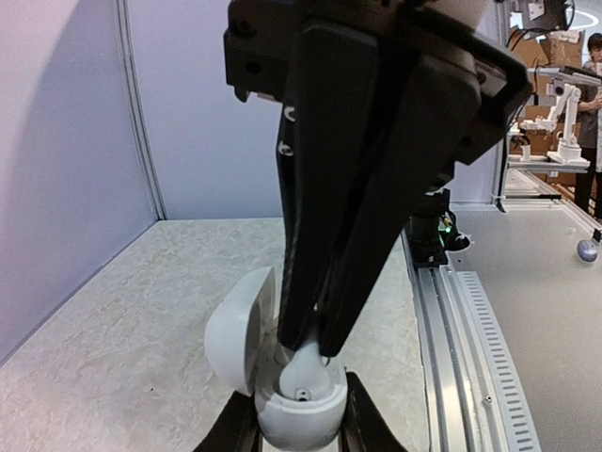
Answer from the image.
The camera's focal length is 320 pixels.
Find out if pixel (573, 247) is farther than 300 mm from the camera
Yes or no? Yes
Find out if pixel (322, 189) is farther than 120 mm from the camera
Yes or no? No
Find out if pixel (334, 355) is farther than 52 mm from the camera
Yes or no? Yes
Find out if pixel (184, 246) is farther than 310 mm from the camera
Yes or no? Yes
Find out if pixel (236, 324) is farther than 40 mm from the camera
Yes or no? Yes
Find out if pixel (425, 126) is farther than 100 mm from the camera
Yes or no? No
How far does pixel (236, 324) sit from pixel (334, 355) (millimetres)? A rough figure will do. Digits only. 25
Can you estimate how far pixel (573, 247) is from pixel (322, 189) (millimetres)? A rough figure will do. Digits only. 771
